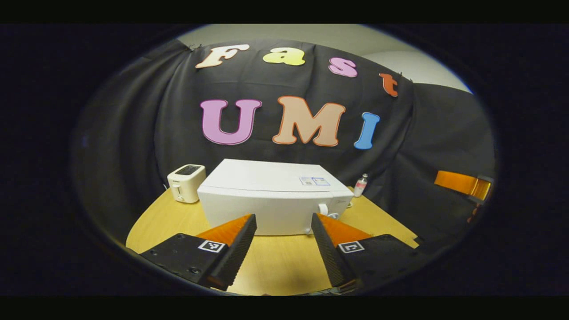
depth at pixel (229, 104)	23.5 inches
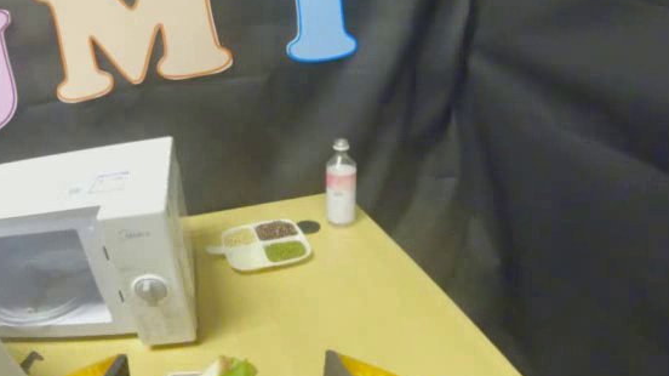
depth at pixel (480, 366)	17.8 inches
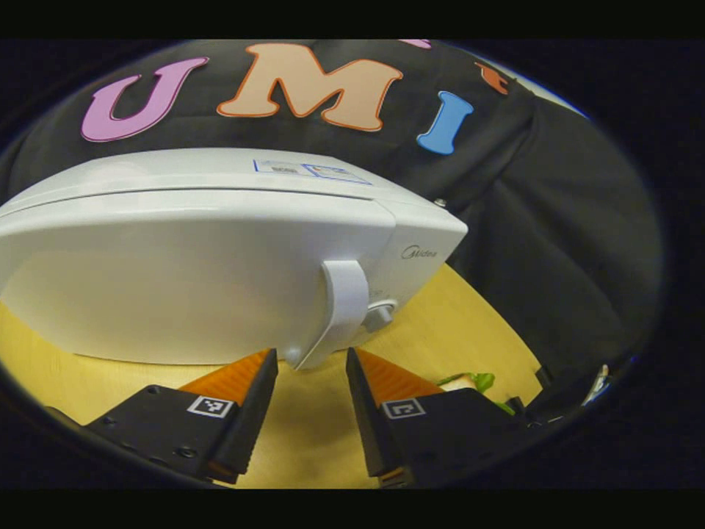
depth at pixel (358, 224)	4.8 inches
